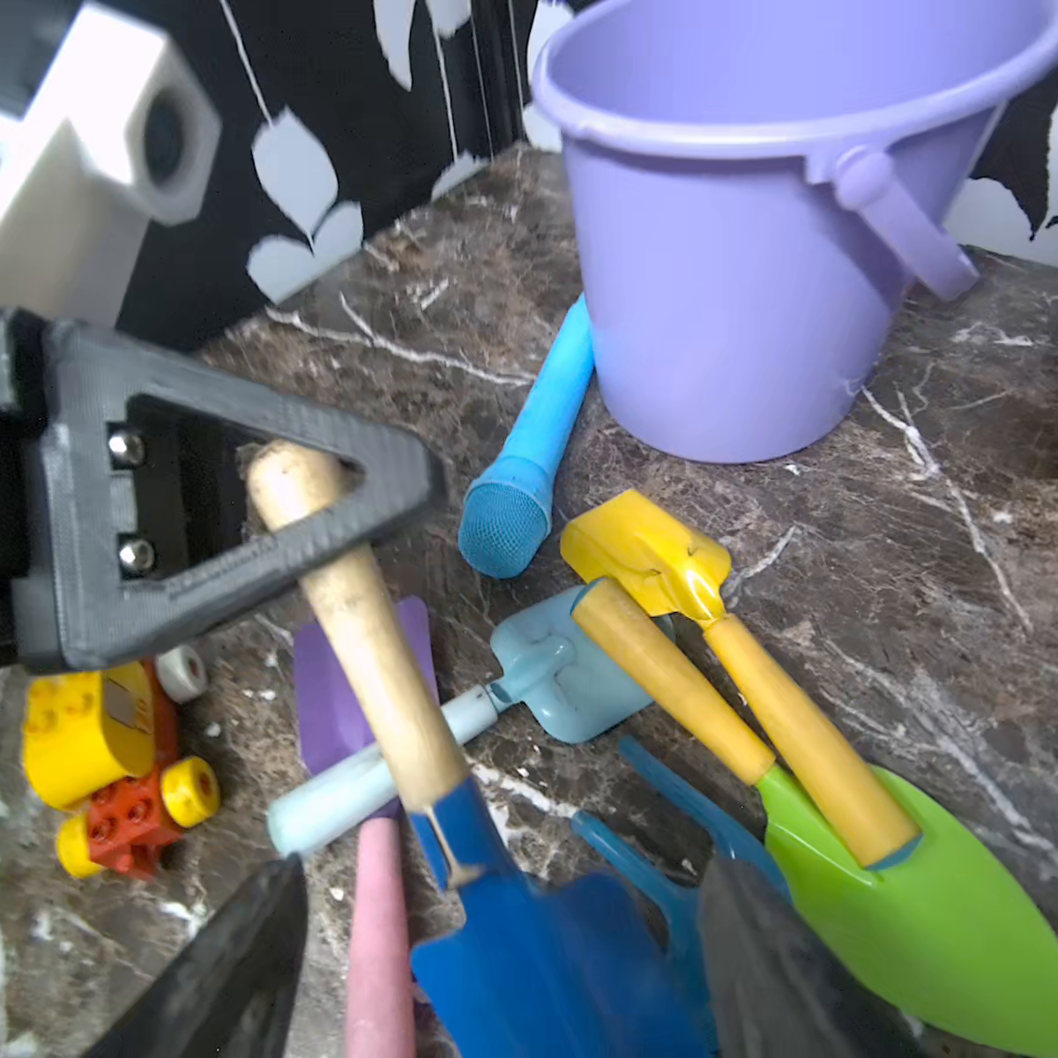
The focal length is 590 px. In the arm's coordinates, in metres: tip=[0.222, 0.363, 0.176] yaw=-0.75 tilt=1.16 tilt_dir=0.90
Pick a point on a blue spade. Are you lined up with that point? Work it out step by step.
Blue spade: pixel (538, 951)
Where the gripper would land if it went straight down: (538, 934)
Offset right in the picture: about -0.001 m
Offset up in the picture: about -0.004 m
Picture right, in the arm's axes = (cos(yaw), sin(yaw)) = (cos(-0.75), sin(-0.75)) = (0.732, -0.682)
Picture up, in the arm's axes = (-sin(yaw), cos(yaw)) = (0.682, 0.732)
Move = offset right * picture right + offset up * picture up = -0.001 * (0.732, -0.682) + (-0.004) * (0.682, 0.732) = (-0.003, -0.002) m
Goal = tip + move = (0.222, 0.363) + (-0.003, -0.002) = (0.219, 0.361) m
Length of the move = sqrt((-0.003)^2 + (-0.002)^2) = 0.004 m
Lined up (within 0.02 m)? 0.004 < 0.02, so yes
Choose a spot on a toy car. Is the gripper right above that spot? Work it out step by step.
Toy car: pixel (108, 761)
Where the gripper would land if it went straight down: (538, 934)
Offset right in the picture: about -0.185 m
Offset up in the picture: about 0.068 m
Picture right, in the arm's axes = (cos(yaw), sin(yaw)) = (cos(-0.75), sin(-0.75)) = (0.732, -0.682)
Picture up, in the arm's axes = (-sin(yaw), cos(yaw)) = (0.682, 0.732)
Move = offset right * picture right + offset up * picture up = -0.185 * (0.732, -0.682) + 0.068 * (0.682, 0.732) = (-0.089, 0.176) m
Goal = tip + move = (0.222, 0.363) + (-0.089, 0.176) = (0.133, 0.539) m
Length of the move = sqrt((-0.089)^2 + 0.176^2) = 0.197 m
Lined up (within 0.02 m)? 0.197 >= 0.02, so no
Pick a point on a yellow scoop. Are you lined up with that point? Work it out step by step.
Yellow scoop: pixel (648, 548)
Where the gripper would land if it went straight down: (538, 934)
Offset right in the picture: about 0.050 m
Offset up in the picture: about 0.168 m
Picture right, in the arm's axes = (cos(yaw), sin(yaw)) = (cos(-0.75), sin(-0.75)) = (0.732, -0.682)
Picture up, in the arm's axes = (-sin(yaw), cos(yaw)) = (0.682, 0.732)
Move = offset right * picture right + offset up * picture up = 0.050 * (0.732, -0.682) + 0.168 * (0.682, 0.732) = (0.151, 0.089) m
Goal = tip + move = (0.222, 0.363) + (0.151, 0.089) = (0.373, 0.452) m
Length of the move = sqrt(0.151^2 + 0.089^2) = 0.175 m
Lined up (within 0.02 m)? 0.175 >= 0.02, so no
